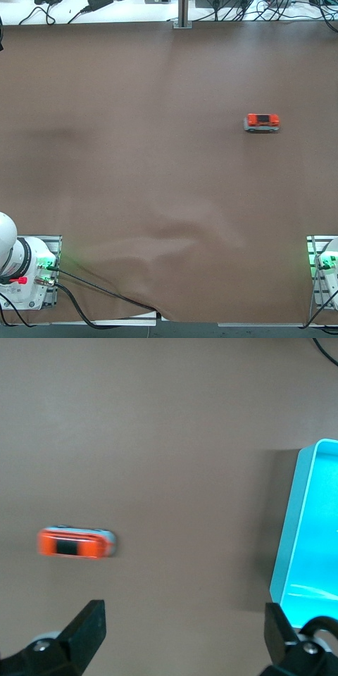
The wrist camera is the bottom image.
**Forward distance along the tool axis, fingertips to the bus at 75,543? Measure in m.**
roughly 0.337 m

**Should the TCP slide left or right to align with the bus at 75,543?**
left

